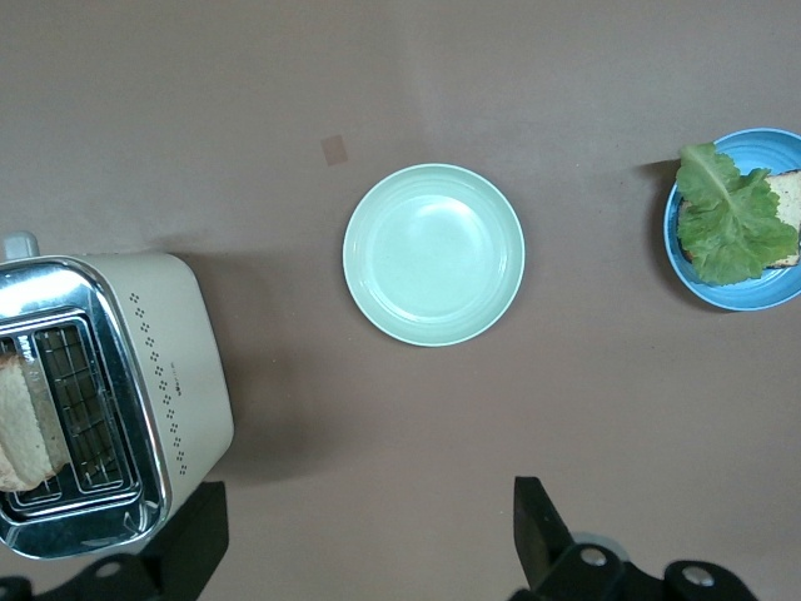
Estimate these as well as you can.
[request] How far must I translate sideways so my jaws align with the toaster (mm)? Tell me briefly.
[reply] For the toaster: 220 mm left.
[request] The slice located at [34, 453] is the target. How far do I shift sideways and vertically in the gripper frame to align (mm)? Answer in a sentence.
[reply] It's 281 mm left and 72 mm down in the gripper's frame.
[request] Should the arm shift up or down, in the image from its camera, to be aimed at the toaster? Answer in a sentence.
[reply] Shift up.
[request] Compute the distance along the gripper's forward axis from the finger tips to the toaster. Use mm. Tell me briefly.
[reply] Around 218 mm to go.
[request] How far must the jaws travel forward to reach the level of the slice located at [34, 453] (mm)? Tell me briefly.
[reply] Close to 207 mm.
